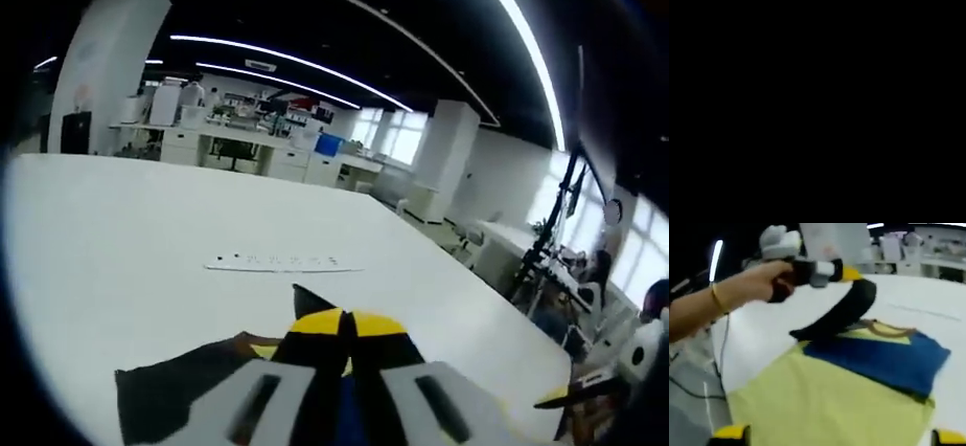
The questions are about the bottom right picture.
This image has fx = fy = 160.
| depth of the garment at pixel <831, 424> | 20 cm |
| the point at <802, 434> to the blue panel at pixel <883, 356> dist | 21 cm |
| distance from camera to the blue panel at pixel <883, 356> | 29 cm |
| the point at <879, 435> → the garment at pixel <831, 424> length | 7 cm |
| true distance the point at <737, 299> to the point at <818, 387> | 21 cm |
